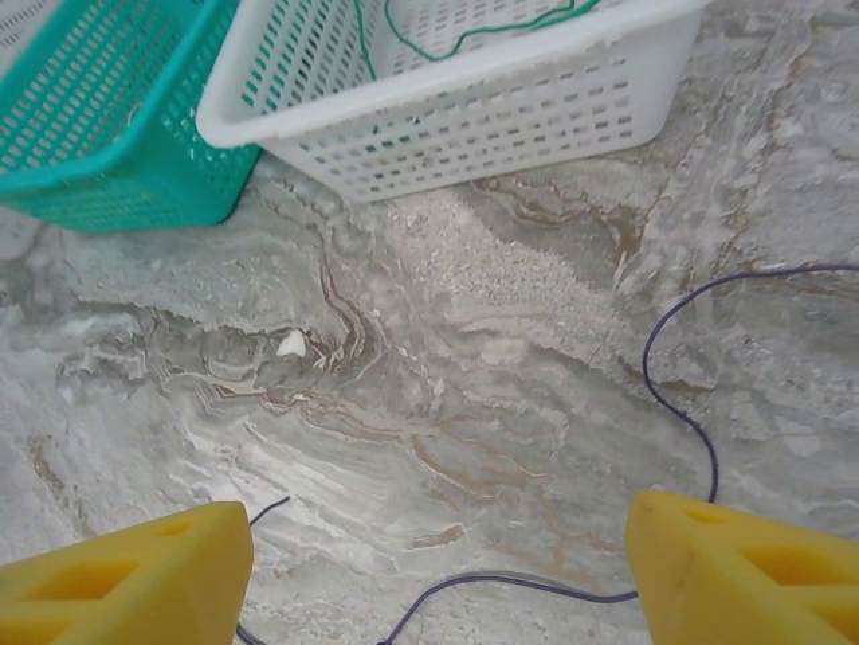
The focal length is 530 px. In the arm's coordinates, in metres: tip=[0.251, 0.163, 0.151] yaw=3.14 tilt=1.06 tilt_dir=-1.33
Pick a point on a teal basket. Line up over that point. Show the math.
Teal basket: at (105, 155)
Where the gripper would land: (580, 588)
Offset right in the picture ≈ -0.211 m
Offset up in the picture ≈ 0.225 m
Picture right, in the arm's axes = (cos(yaw), sin(yaw)) = (cos(3.14), sin(3.14)) = (-1.000, 0.002)
Picture up, in the arm's axes = (-sin(yaw), cos(yaw)) = (-0.002, -1.000)
Move = offset right × picture right + offset up × picture up = -0.211 × (-1.000, 0.002) + 0.225 × (-0.002, -1.000) = (0.211, -0.225) m
Goal = tip + move = (0.251, 0.163) + (0.211, -0.225) = (0.462, -0.062) m
Distance to move = √(0.211² + (-0.225)²) = 0.308 m
Lined up to begin with (within 0.02 m)? 0.308 ≥ 0.02, so no
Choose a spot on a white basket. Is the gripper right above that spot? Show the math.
White basket: at (583, 86)
Where the gripper would land: (580, 588)
Offset right in the picture ≈ 0.047 m
Offset up in the picture ≈ 0.188 m
Picture right, in the arm's axes = (cos(yaw), sin(yaw)) = (cos(3.14), sin(3.14)) = (-1.000, 0.002)
Picture up, in the arm's axes = (-sin(yaw), cos(yaw)) = (-0.002, -1.000)
Move = offset right × picture right + offset up × picture up = 0.047 × (-1.000, 0.002) + 0.188 × (-0.002, -1.000) = (-0.047, -0.188) m
Goal = tip + move = (0.251, 0.163) + (-0.047, -0.188) = (0.204, -0.025) m
Distance to move = √((-0.047)² + (-0.188)²) = 0.194 m
Lined up (within 0.02 m)? 0.194 ≥ 0.02, so no
